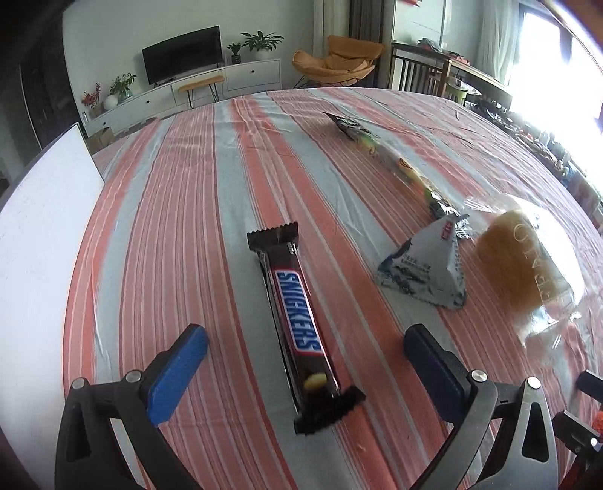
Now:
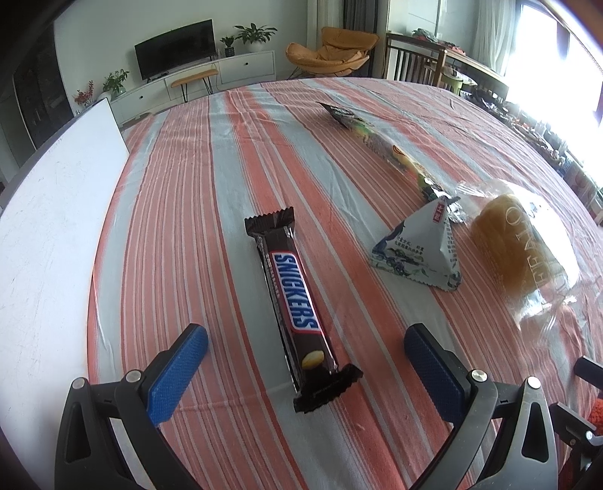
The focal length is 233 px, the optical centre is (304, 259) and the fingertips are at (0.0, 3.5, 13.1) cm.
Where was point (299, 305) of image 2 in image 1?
[301, 325]
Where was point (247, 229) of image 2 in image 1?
[250, 243]
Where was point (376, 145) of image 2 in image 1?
[382, 157]
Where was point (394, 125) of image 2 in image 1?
[399, 137]
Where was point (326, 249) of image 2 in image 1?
[330, 265]
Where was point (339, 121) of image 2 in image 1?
[345, 132]
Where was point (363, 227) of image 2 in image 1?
[368, 243]
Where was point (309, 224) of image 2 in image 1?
[313, 238]
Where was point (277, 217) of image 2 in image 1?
[280, 232]
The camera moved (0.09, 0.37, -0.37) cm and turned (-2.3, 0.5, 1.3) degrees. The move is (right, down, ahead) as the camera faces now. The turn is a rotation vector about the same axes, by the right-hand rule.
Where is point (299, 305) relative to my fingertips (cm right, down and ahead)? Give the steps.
In image 1: (301, 325)
Lens distortion: small
Without the rotation = (301, 325) rotated by (2.3, -0.5, -1.3) degrees = (300, 315)
Parallax in y = 315 − 305 = 10 px
Pixels from centre = 315 − 259 = 56 px
Depth = (focal length × move down − pixels from centre × move ahead) ÷ parallax = (233 × 0.37 − 56 × (-0.37)) ÷ 10 = (86.21 − (-20.72)) ÷ 10 = 106.93 ÷ 10 = 10.7 cm
Right of the camera = (x − centre x) × depth ÷ focal length = (299 − 304) × 10.7 ÷ 233 = -0.2 cm
Down from the camera = (y − centre y) × depth ÷ focal length = (305 − 259) × 10.7 ÷ 233 = 2.1 cm
Offset = (right, down, depth) − fingertips = (-0.2, 2.1, 10.7) − (0.0, 3.5, 13.1) = (-0.2, -1.4, -2.4) cm
Is that point where the fingertips would close? no
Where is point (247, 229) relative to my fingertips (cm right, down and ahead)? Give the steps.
In image 1: (250, 243)
Lens distortion: small
Without the rotation = (250, 243) rotated by (2.3, -0.5, -1.3) degrees = (247, 235)
Parallax in y = 235 − 229 = 6 px, too small to triangulate
Estimated depth ≈ 13.7 cm
Right of the camera = (x − centre x) × depth ÷ focal length = (247 − 304) × 13.7 ÷ 233 = -3.4 cm
Down from the camera = (y − centre y) × depth ÷ focal length = (229 − 259) × 13.7 ÷ 233 = -1.8 cm
Offset = (right, down, depth) − fingertips = (-3.4, -1.8, 13.7) − (0.0, 3.5, 13.1) = (-3.4, -5.3, 0.6) cm
Is that point where the fingertips would close? no
